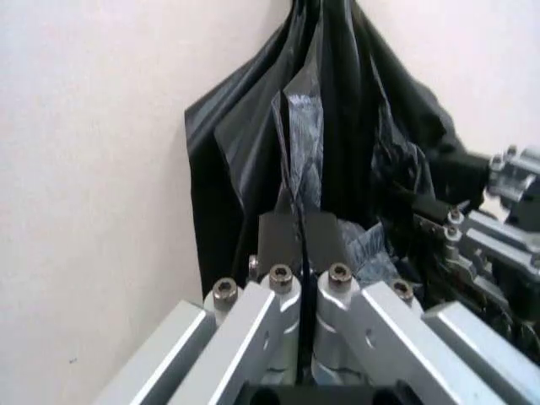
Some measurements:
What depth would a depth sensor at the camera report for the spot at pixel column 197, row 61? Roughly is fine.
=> About 265 mm
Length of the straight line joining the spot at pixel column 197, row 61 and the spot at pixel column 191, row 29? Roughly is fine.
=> About 21 mm
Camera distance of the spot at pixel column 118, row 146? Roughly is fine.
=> About 261 mm
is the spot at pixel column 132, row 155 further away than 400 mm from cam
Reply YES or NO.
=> NO
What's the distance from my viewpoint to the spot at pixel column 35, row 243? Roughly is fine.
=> About 259 mm
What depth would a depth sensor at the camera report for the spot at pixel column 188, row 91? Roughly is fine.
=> About 269 mm
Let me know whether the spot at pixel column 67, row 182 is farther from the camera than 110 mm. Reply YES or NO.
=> YES
